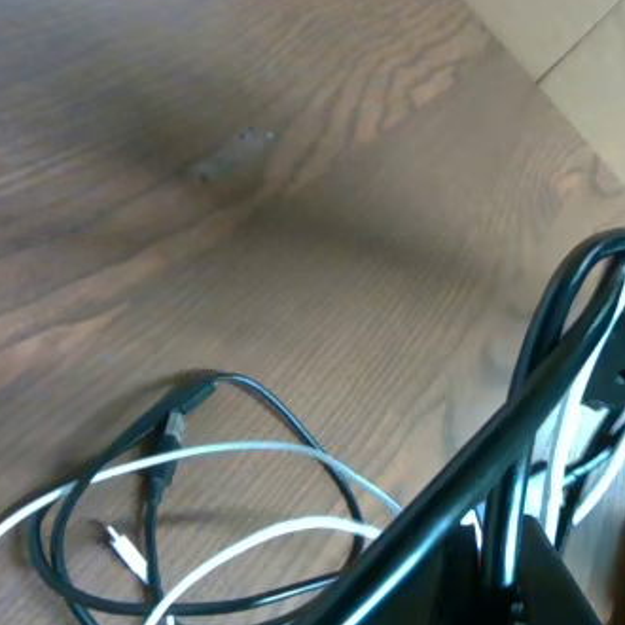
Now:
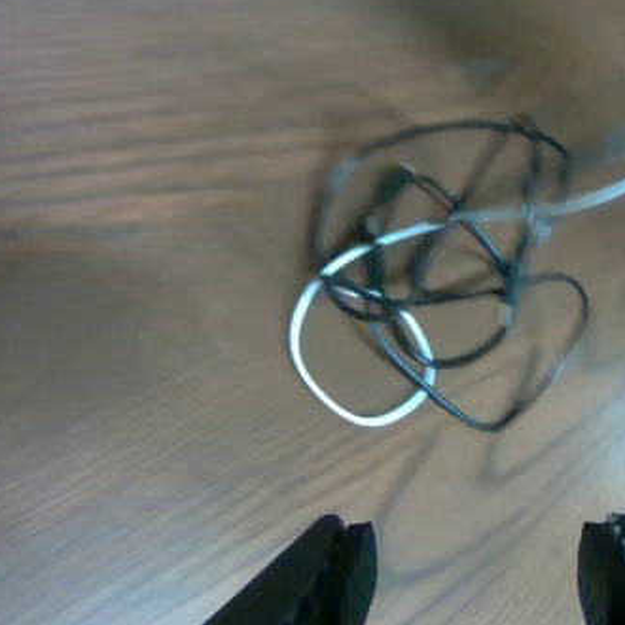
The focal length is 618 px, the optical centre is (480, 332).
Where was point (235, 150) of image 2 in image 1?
out of view
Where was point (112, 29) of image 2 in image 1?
out of view
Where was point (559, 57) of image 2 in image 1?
[335, 108]
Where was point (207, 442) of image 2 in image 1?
out of view
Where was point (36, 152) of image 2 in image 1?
out of view
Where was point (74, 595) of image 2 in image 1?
out of view
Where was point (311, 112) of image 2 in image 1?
out of view
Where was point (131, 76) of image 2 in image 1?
out of view
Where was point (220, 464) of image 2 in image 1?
out of view
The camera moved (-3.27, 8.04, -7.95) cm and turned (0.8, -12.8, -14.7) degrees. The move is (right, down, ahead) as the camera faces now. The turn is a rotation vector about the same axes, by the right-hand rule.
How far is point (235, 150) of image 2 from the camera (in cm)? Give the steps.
Same point in image 1: out of view, so can't triangulate
Depth by eye ≈ 36.5 cm
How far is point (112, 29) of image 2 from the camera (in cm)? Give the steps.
Same point in image 1: out of view, so can't triangulate
Depth by eye ≈ 34.2 cm
